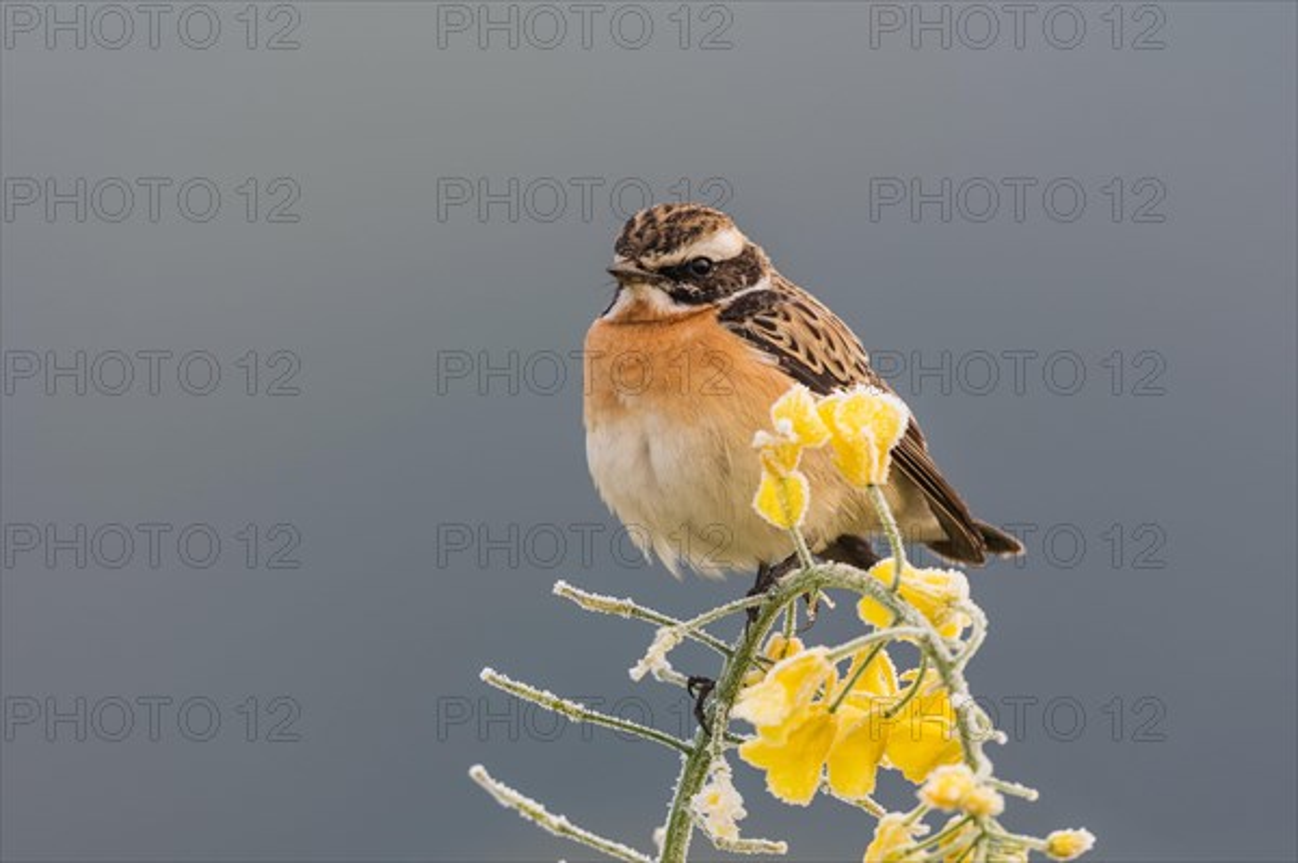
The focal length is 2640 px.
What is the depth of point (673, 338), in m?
0.542
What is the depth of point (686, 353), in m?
0.539
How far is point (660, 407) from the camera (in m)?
0.535
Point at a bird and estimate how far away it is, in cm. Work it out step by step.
Pixel: (721, 394)
Opposite edges: (608, 269), (959, 563)
Size in the image = √((959 − 608)² + (563 − 269)²) = 458 px
True size ≈ 9.3 cm
Distance = focal length × true size ÷ size in the image = 2640 × 9.3 ÷ 458 = 53.6 cm
